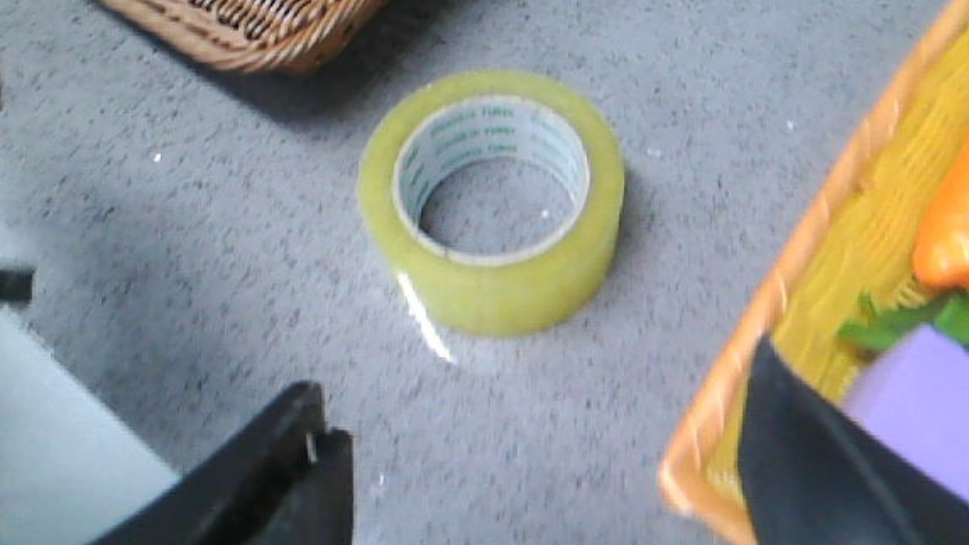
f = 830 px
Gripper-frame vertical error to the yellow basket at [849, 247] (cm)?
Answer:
down by 5.7 centimetres
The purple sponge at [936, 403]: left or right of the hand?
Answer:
right
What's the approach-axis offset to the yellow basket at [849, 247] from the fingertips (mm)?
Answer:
roughly 200 millimetres
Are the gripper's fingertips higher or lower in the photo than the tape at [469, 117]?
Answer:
lower
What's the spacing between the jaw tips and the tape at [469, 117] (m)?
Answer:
roughly 0.265 metres
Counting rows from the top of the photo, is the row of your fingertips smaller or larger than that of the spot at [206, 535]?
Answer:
smaller
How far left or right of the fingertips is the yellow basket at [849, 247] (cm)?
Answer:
right by 12.2 centimetres
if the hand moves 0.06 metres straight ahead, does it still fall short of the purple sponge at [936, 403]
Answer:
yes
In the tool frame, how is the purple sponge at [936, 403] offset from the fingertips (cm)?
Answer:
right by 12.7 centimetres / down by 8.1 centimetres / forward by 13.1 centimetres
